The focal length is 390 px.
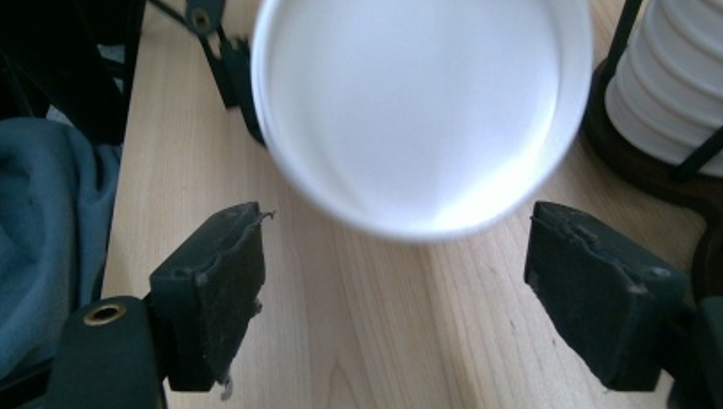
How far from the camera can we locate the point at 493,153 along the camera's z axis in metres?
0.12

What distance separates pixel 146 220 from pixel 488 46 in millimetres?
217

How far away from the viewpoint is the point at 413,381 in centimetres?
16.5

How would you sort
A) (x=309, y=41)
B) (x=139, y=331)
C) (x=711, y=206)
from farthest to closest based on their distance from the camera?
(x=711, y=206) > (x=309, y=41) > (x=139, y=331)

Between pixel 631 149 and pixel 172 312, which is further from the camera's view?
pixel 631 149

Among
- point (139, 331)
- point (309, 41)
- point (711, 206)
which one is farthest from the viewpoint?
point (711, 206)

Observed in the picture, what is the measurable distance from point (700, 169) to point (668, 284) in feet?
0.47

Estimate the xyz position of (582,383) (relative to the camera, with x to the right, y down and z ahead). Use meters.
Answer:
(0.089, 0.072, 0.153)

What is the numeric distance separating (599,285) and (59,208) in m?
0.27

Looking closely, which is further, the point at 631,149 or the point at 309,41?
the point at 631,149

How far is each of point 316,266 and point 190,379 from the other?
130 mm

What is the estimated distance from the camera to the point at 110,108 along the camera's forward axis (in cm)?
40.3

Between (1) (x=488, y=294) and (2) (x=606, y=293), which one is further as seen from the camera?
(1) (x=488, y=294)

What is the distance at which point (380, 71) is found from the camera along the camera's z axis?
4.52 inches

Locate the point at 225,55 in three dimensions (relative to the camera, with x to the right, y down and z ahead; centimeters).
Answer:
(-4.8, -5.2, 13.5)

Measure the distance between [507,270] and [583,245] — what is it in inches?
4.24

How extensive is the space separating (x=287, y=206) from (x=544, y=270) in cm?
15.6

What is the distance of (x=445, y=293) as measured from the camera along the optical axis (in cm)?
18.1

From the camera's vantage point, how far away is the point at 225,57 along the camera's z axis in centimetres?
13.5

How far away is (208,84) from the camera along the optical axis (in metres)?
0.28

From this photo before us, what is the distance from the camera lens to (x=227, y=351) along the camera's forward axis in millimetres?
76

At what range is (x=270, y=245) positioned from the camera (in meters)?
0.21

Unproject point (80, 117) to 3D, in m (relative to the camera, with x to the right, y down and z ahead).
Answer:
(-0.292, -0.090, 0.399)
